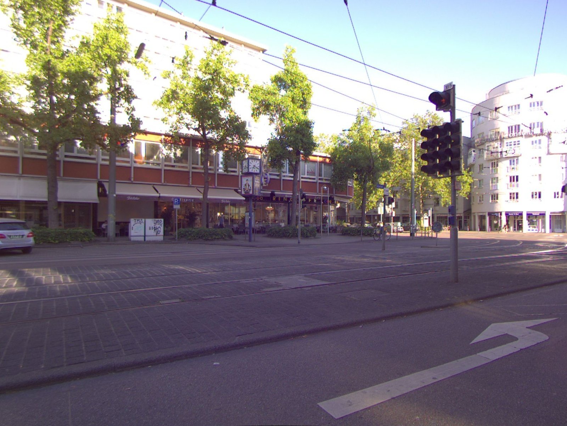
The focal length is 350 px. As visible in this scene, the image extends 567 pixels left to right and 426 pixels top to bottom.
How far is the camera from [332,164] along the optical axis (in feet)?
111

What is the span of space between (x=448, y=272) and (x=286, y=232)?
20.0 metres

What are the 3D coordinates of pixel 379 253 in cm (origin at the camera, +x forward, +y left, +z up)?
(1385, -381, -155)

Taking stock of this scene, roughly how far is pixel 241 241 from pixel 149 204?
11395 mm

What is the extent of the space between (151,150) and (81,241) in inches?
393

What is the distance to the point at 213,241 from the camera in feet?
71.8

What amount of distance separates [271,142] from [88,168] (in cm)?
1344

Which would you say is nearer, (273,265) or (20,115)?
(273,265)

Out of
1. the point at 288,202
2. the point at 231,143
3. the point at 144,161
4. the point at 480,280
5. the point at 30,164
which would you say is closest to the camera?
the point at 480,280

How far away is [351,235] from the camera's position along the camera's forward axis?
29.4 m

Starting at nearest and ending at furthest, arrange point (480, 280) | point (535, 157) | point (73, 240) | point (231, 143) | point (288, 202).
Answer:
point (480, 280), point (73, 240), point (231, 143), point (288, 202), point (535, 157)

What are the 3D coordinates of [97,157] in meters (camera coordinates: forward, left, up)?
(24.91, 13.35, 3.81)

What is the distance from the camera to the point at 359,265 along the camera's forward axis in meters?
10.4

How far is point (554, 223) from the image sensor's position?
2388 inches

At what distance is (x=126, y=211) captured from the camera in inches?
1094

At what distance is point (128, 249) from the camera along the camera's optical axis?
668 inches

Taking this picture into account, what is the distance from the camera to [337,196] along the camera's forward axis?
131ft

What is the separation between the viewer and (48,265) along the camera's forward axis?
9804 mm

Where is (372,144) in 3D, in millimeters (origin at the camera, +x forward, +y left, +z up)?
(37426, -9541, 6996)

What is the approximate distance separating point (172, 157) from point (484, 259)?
28.9 m

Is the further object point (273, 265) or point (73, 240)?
point (73, 240)

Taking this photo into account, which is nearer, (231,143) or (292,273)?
(292,273)

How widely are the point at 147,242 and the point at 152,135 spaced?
393 inches
